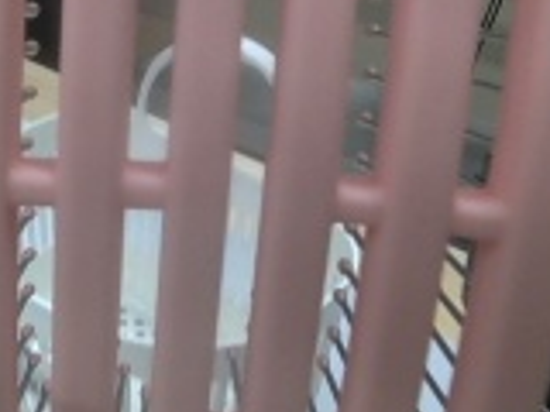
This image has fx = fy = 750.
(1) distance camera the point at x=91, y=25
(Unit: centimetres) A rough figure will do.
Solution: 6 centimetres.
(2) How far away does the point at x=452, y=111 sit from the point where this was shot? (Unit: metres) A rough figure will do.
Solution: 0.07 metres.
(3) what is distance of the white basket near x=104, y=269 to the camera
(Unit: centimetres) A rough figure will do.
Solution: 6 centimetres.
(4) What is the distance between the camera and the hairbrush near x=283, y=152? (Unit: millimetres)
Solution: 64 millimetres.
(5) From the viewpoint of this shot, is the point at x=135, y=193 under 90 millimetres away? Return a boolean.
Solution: True
